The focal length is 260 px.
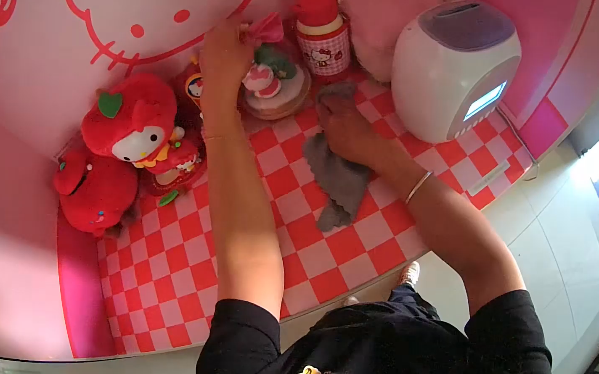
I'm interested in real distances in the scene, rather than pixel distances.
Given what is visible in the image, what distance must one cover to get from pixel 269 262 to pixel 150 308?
0.27 metres

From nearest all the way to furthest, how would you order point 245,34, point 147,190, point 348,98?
point 245,34 < point 348,98 < point 147,190

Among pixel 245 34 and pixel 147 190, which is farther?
pixel 147 190

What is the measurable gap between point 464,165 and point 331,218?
0.752ft

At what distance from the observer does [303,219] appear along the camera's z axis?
1.257 feet

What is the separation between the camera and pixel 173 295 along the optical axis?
0.38 metres

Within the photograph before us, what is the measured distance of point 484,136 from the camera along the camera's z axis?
35.8 centimetres

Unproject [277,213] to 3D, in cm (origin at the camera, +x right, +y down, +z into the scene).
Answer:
(-3.3, 4.0, 39.6)

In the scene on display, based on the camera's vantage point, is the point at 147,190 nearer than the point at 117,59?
No

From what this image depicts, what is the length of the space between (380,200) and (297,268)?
0.511 ft

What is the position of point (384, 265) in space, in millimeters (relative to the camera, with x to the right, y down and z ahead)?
(117, 110, 337)

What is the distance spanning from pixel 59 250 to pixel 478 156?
0.84 metres

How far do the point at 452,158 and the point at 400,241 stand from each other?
0.16m

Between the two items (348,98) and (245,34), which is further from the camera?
(348,98)

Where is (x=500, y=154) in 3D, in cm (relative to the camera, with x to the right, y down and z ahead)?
(34.2, -4.8, 34.2)

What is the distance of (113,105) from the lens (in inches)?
11.20

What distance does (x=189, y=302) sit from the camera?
372 millimetres

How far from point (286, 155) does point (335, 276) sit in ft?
0.68

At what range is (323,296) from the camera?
0.34 meters

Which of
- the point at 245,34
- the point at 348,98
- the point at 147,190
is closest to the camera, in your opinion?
the point at 245,34

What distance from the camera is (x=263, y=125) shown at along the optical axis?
0.46m

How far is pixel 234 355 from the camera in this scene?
0.21 metres

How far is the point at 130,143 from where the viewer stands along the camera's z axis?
0.35 m
